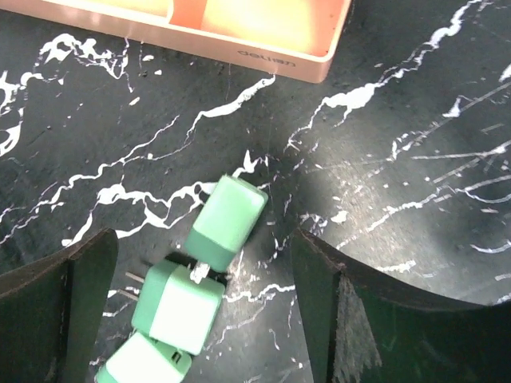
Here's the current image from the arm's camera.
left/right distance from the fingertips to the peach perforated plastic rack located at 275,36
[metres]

right: 0.041 metres

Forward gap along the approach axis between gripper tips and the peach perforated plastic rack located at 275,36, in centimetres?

11.7 centimetres

